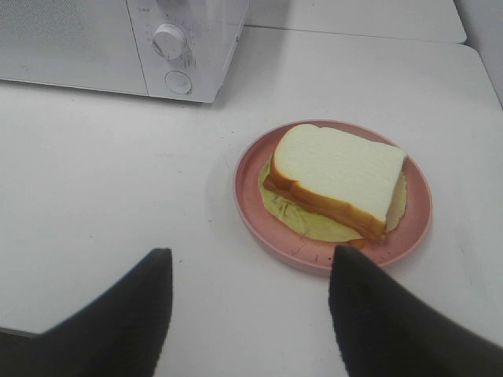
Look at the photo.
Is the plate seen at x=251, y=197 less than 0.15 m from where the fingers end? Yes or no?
no
